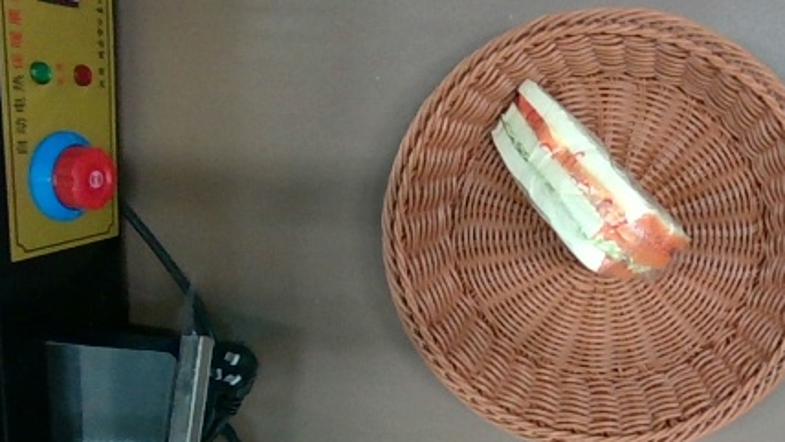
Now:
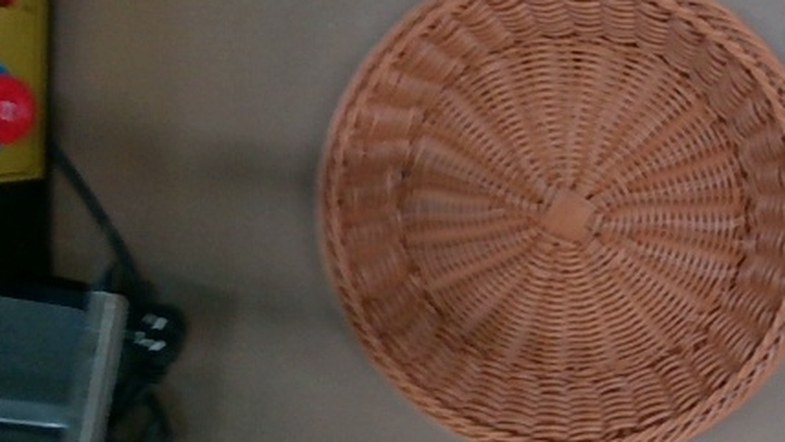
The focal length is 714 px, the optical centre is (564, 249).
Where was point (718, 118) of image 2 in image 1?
[732, 137]
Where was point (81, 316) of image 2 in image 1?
[171, 358]
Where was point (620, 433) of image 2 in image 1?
[668, 423]
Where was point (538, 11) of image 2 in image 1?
[569, 56]
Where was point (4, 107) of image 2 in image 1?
[94, 176]
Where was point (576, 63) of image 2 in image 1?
[604, 98]
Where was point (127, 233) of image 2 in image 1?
[197, 280]
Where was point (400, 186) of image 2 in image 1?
[451, 217]
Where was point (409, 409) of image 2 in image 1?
[470, 419]
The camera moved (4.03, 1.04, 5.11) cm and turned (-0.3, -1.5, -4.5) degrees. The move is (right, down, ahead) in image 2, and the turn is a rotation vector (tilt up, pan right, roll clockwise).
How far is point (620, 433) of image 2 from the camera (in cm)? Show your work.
Same point in image 1: (668, 423)
Lens distortion: small
With the camera's turn undone = (668, 423) rotated by (0.3, 1.5, 4.5) degrees = (673, 428)
Parallax in x = 673 - 620 = 53 px
Pixels from centre = 673 - 564 = 109 px
Depth = (focal length * move right - pixels from centre * move ahead) / parallax = (714 * 4.03 - 109 * 5.11) / 53 = (2877.42 - 556.99) / 53 = 2320.43 / 53 = 43.8 cm
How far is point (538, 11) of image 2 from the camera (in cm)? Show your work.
Same point in image 1: (569, 56)
Lens distortion: small
With the camera's turn undone = (569, 56) rotated by (0.3, 1.5, 4.5) degrees = (603, 54)
Parallax in x = 603 - 538 = 65 px
Pixels from centre = 603 - 564 = 39 px
Depth = (focal length * move right - pixels from centre * move ahead) / parallax = (714 * 4.03 - 39 * 5.11) / 65 = (2877.42 - 199.29) / 65 = 2678.13 / 65 = 41.2 cm
